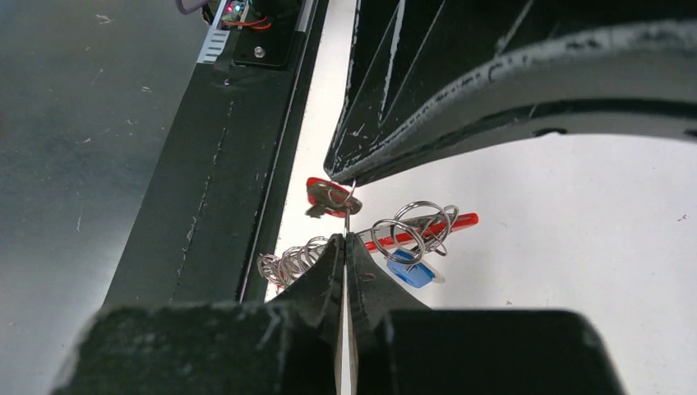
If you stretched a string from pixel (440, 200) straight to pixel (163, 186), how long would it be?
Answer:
Around 30.2 cm, point to point.
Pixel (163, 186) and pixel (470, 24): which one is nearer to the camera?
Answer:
It looks like pixel (470, 24) is nearer.
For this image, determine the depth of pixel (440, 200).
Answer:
Estimated at 37.4 cm.
